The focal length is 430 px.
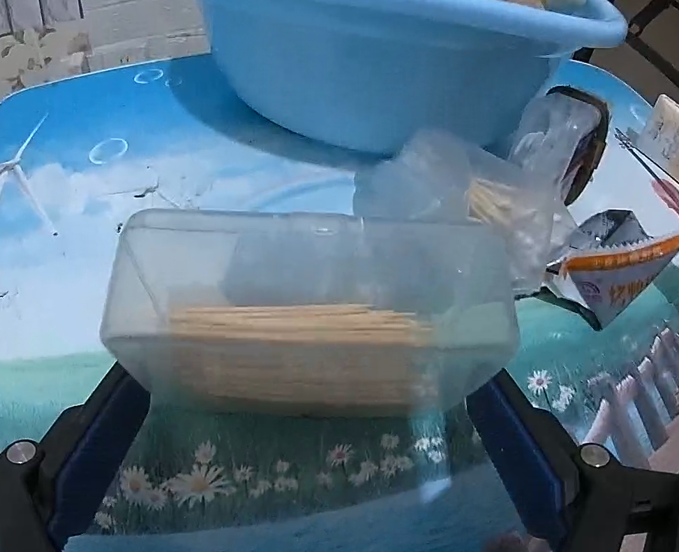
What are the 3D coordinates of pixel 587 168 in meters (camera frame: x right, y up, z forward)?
(0.117, 0.047, 0.171)

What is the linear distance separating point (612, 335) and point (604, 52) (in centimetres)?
119.2

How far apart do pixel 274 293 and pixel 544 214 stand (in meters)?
0.11

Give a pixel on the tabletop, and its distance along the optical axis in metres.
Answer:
[39, 266], 0.144 metres

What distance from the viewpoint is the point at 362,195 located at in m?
0.18

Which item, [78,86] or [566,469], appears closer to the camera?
[566,469]

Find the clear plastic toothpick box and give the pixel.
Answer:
[304, 308]

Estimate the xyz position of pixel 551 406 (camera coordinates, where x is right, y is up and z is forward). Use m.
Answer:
(0.076, -0.047, 0.134)

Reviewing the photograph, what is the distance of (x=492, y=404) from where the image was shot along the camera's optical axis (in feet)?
0.32

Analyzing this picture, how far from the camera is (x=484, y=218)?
0.14 meters

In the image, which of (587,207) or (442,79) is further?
(587,207)

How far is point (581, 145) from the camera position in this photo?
0.496 ft

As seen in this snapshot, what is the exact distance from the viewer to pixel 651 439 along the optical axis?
0.416 feet

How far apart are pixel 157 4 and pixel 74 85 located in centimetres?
50.1

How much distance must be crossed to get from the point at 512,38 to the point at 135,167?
17.2 cm

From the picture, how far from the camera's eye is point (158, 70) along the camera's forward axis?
24.2 cm

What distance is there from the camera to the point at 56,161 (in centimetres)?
18.2

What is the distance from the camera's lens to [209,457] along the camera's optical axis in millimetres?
114

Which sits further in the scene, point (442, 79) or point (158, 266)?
point (442, 79)
